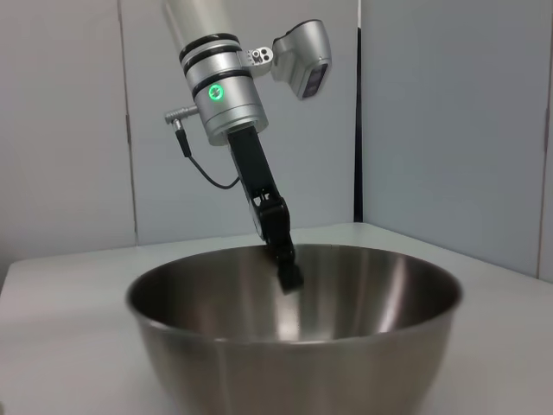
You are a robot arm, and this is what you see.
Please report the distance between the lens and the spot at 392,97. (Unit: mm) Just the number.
837
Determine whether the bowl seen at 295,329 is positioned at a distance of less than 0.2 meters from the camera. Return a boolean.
False
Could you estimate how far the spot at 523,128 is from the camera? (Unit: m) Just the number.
0.620
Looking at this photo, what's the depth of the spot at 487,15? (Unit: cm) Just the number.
64.5
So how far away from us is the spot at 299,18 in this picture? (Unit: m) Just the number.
0.839
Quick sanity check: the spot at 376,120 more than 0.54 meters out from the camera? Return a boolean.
True
